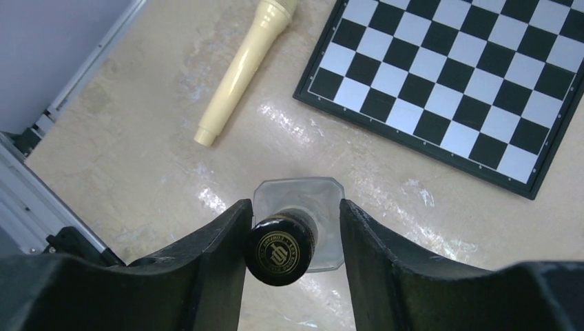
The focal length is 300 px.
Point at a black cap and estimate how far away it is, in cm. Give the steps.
Position in the image: (278, 252)
Edge pixels: (265, 219), (295, 280)
Size in the image = √((295 - 265)² + (280 - 219)²) = 68 px
Real size ≈ 2.7 cm
Distance from the camera = focal length × real size / size in the image = 300 × 2.7 / 68 = 11.9 cm
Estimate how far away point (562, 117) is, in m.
0.35
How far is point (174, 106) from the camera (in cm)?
43.2
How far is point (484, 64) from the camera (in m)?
0.36
